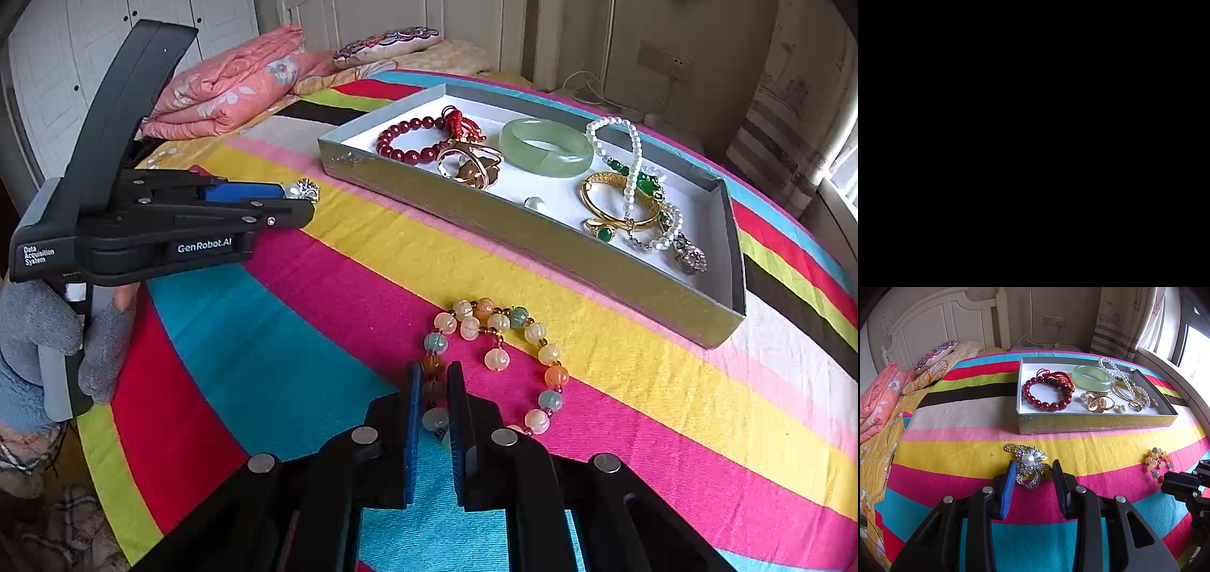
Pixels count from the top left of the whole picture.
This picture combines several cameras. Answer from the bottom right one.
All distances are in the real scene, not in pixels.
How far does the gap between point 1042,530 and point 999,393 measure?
19.8 cm

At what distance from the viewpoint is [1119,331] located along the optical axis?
20.77 inches

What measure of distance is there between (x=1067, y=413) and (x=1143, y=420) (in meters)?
0.118

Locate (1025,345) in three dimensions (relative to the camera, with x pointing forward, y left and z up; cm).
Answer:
(84.7, 6.3, 63.0)

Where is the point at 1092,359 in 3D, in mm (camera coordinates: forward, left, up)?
(330, -171, 213)

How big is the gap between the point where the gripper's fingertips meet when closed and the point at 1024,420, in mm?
47

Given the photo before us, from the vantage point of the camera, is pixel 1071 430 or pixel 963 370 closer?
pixel 1071 430

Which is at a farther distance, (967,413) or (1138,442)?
(967,413)

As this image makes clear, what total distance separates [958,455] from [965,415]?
0.068m

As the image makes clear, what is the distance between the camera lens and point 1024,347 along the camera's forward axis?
2.734 ft

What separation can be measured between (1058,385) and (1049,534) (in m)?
0.201

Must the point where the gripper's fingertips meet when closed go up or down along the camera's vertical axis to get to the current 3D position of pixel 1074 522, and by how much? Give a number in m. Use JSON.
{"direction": "down", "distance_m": 0.045}

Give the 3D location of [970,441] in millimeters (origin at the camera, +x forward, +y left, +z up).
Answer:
(151, 77, -12)

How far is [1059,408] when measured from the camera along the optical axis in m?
0.174

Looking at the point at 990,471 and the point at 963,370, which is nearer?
the point at 990,471

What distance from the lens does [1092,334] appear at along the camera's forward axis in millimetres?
839

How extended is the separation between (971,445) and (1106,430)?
169 mm

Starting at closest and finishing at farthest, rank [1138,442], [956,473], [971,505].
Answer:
[971,505]
[956,473]
[1138,442]

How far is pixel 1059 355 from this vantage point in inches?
12.86

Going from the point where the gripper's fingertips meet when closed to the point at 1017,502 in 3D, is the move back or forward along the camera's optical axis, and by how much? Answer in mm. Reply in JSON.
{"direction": "back", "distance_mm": 22}

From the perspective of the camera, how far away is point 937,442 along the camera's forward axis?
0.492 feet

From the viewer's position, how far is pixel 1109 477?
120mm

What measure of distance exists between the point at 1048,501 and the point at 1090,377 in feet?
0.789

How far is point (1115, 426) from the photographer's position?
15.0cm

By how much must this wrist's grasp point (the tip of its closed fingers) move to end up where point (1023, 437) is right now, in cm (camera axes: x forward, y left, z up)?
(2.4, 1.3, 2.8)

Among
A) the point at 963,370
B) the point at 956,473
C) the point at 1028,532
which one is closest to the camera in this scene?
the point at 1028,532

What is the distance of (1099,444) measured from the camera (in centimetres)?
14.6
